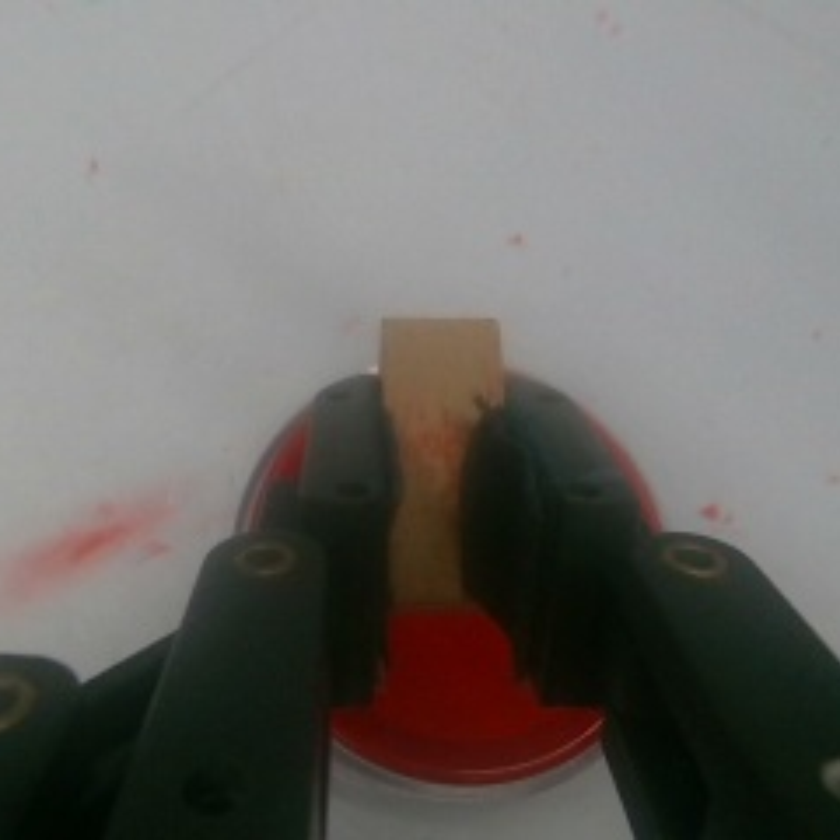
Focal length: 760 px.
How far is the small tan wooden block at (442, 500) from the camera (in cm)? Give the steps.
Actual size ≈ 4.1 cm
Endpoints: (442, 320), (442, 607)
Size in the image = 607 - 320 = 287 px
Depth = focal length × actual size / size in the image = 760 × 4.1 / 287 = 10.9 cm
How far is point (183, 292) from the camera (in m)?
0.168
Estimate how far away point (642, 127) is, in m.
0.197
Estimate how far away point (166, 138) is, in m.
0.183
